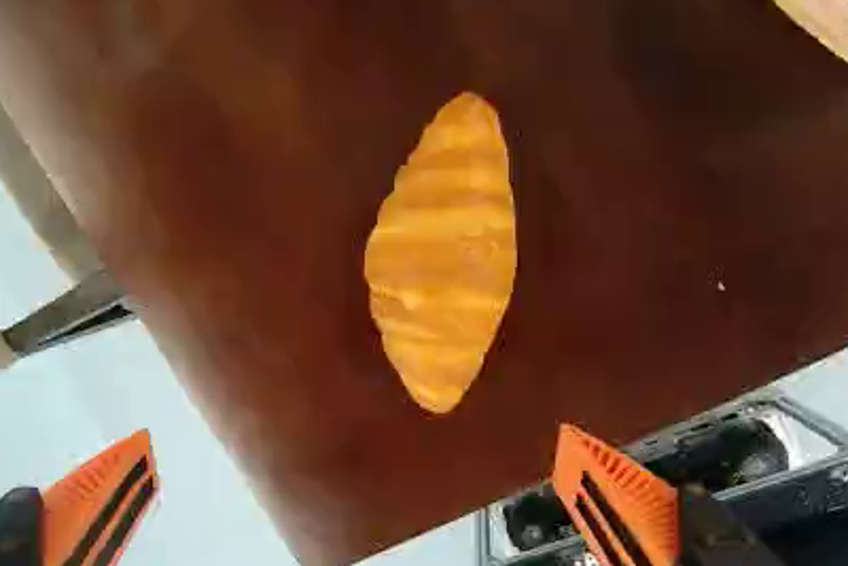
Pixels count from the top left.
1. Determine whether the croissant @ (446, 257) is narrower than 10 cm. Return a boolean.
true
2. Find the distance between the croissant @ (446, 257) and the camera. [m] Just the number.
0.213
